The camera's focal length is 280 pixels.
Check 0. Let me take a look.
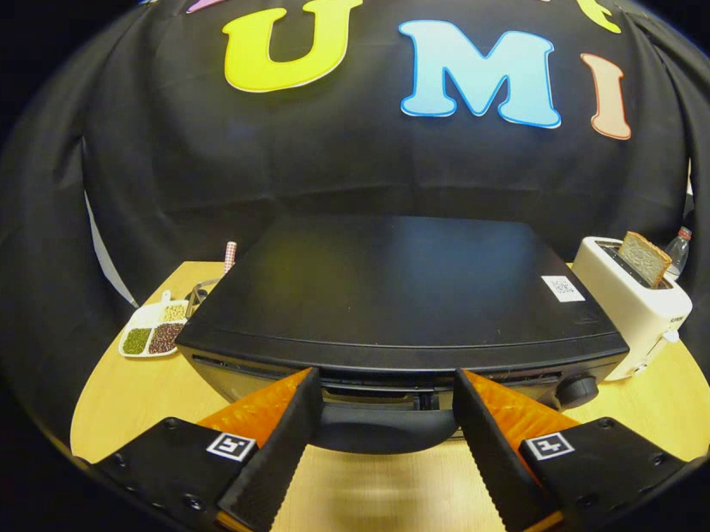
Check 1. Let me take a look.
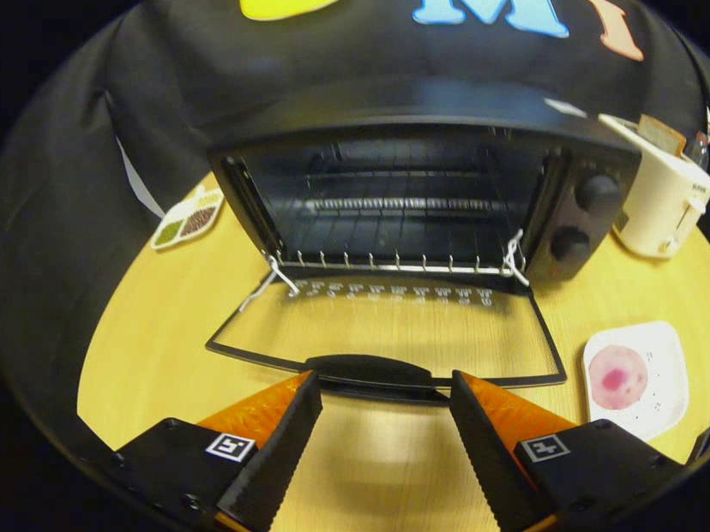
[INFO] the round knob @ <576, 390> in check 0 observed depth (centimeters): 12.5
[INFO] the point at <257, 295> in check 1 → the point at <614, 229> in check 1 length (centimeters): 49.9
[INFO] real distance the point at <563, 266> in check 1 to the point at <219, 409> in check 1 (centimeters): 35.8
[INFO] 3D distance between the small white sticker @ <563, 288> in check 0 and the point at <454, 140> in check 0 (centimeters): 42.7
